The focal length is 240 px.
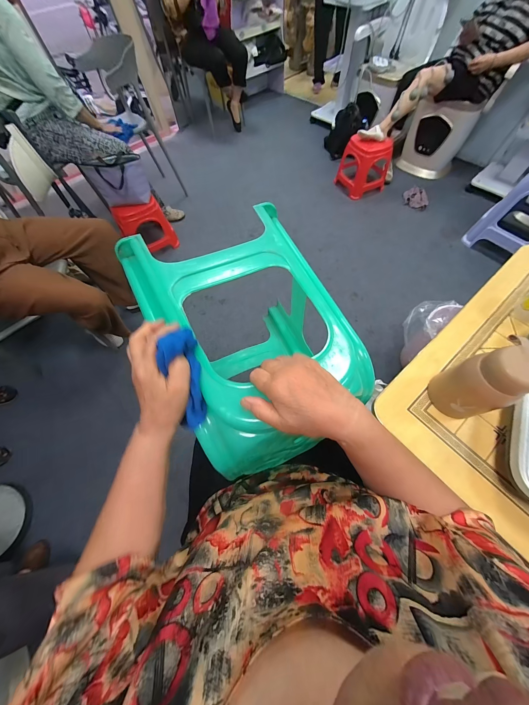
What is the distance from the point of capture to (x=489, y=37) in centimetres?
120.6

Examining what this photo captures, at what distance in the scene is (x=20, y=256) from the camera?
2.729 feet

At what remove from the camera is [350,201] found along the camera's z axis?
68.32 inches

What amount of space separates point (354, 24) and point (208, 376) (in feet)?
8.266

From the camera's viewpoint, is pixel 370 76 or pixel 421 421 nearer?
pixel 421 421

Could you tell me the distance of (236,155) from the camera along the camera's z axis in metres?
2.007

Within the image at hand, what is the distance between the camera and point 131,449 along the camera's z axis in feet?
0.989

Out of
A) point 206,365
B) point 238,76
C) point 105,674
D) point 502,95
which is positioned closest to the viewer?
point 105,674

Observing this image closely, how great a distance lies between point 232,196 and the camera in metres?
1.800

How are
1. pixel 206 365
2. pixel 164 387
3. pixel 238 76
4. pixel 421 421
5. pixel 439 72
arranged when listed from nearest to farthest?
1. pixel 164 387
2. pixel 206 365
3. pixel 421 421
4. pixel 439 72
5. pixel 238 76

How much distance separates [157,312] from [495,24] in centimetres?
219.6

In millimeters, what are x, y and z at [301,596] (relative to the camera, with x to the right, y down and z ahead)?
(29, 194, 191)

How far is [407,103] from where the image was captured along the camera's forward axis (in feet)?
4.468

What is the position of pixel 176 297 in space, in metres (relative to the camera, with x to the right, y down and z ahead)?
(-0.145, -0.091, 0.396)

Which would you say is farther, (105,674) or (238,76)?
(238,76)

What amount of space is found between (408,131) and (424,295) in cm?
132.9

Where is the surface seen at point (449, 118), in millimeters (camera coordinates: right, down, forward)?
(1157, -1461, 1507)

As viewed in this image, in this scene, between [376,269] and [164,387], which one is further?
[376,269]

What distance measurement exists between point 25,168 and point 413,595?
5.733 feet

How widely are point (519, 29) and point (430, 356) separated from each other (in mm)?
1935

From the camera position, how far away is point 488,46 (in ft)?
3.968

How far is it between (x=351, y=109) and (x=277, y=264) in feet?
6.780

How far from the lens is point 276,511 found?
0.941ft
